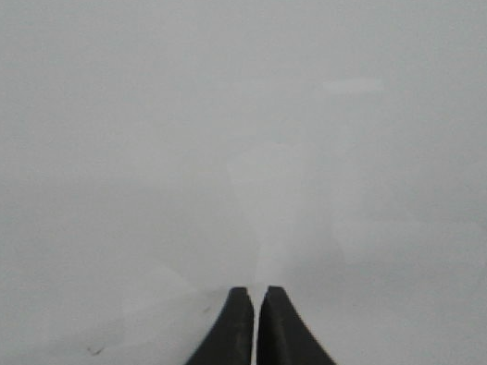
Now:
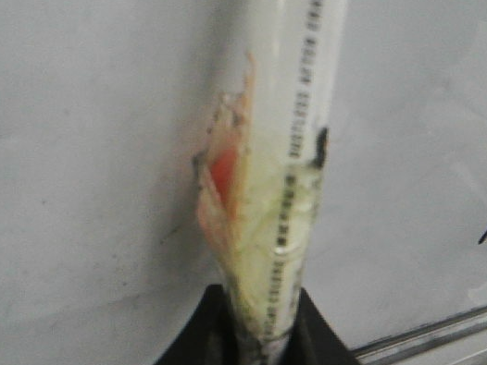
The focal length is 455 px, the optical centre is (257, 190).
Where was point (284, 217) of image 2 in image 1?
out of view
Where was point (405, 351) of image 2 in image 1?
out of view
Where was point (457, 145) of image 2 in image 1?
out of view
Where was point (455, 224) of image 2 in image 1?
out of view
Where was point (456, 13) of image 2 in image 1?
out of view
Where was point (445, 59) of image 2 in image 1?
out of view
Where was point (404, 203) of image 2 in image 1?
out of view
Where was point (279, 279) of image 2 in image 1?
out of view
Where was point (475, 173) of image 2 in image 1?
out of view
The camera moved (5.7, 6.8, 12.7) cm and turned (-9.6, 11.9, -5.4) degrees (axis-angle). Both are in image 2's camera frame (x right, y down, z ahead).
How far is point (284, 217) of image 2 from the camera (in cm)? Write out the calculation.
Same point in image 1: out of view, so can't triangulate
Depth by eye ≈ 7.7 cm
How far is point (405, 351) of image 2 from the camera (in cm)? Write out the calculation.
Same point in image 1: out of view, so can't triangulate
Depth by eye ≈ 22.9 cm
